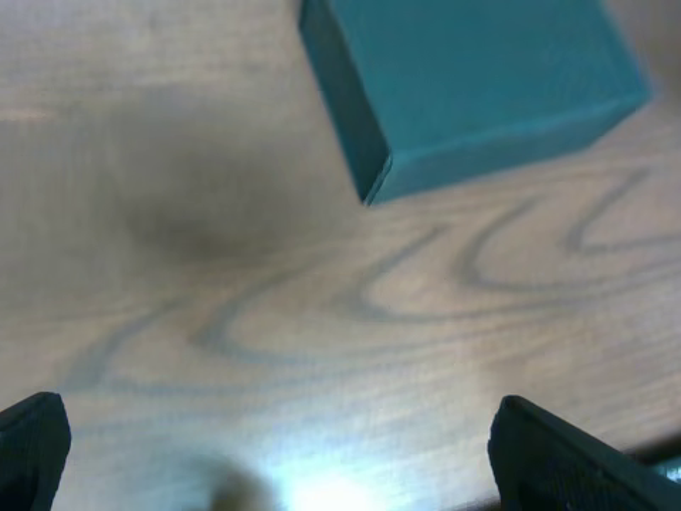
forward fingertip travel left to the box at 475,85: 26.2 cm
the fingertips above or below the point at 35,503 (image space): Above
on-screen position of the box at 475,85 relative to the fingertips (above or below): Above
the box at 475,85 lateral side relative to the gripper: Right
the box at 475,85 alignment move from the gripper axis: 13.7 cm to the right, then 3.9 cm up
